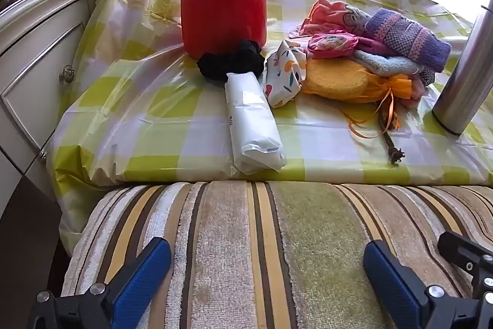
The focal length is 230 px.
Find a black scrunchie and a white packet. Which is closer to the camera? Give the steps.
Black scrunchie: at (233, 60), depth ≈ 25.8 cm
White packet: at (252, 124), depth ≈ 18.4 cm
Compare the depths: 18.4 < 25.8
Closer to the camera: white packet
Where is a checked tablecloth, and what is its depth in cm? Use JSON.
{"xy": [151, 116], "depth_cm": 23.2}
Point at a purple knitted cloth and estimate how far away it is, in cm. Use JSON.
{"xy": [410, 33], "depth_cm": 23.7}
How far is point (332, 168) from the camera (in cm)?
20.3
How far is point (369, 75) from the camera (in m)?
0.241
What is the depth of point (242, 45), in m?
0.261
